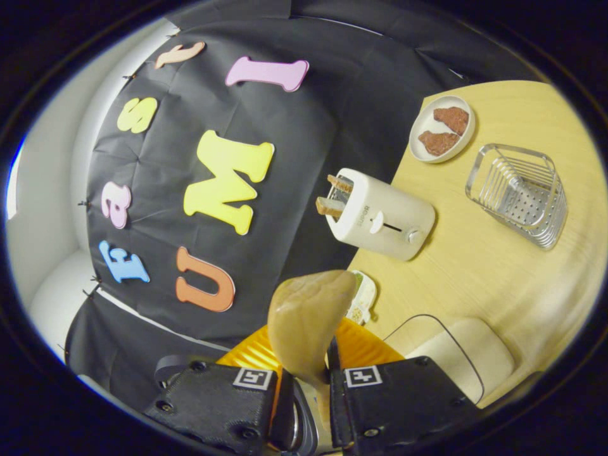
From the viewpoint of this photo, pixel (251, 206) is 680 mm away.
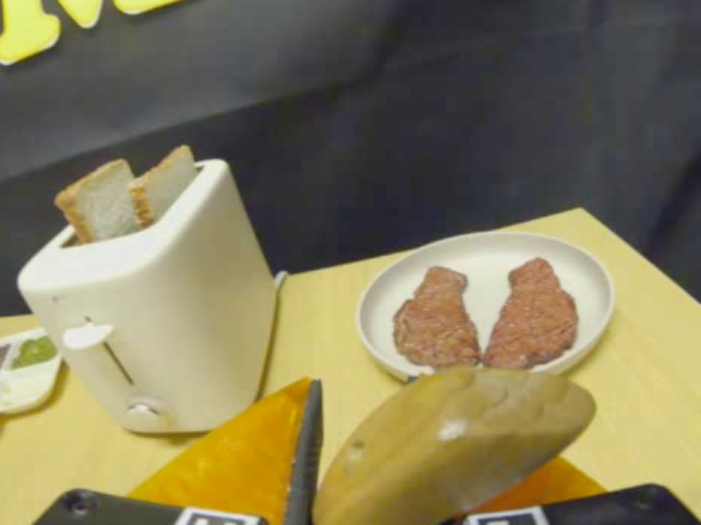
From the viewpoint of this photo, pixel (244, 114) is 549 mm away.
